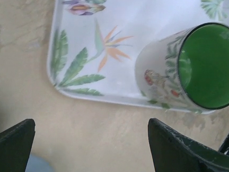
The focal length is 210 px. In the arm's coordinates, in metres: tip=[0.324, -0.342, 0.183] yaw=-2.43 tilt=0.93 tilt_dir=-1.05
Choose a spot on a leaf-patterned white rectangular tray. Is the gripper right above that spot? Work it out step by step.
Leaf-patterned white rectangular tray: pixel (142, 6)
Going straight down, the gripper lands at: (68, 113)
Error right in the picture ≈ 0.114 m
Error up in the picture ≈ 0.171 m
Picture right, in the arm's axes = (cos(yaw), sin(yaw)) = (cos(-2.43), sin(-2.43)) = (-0.757, -0.653)
Picture up, in the arm's axes = (-sin(yaw), cos(yaw)) = (0.653, -0.757)
Move = error right * picture right + error up * picture up = 0.114 * (-0.757, -0.653) + 0.171 * (0.653, -0.757) = (0.025, -0.204) m
Goal = tip + move = (0.324, -0.342) + (0.025, -0.204) = (0.349, -0.546) m
Length of the move = sqrt(0.025^2 + (-0.204)^2) = 0.206 m
Lined up (within 0.02 m)? 0.206 >= 0.02, so no
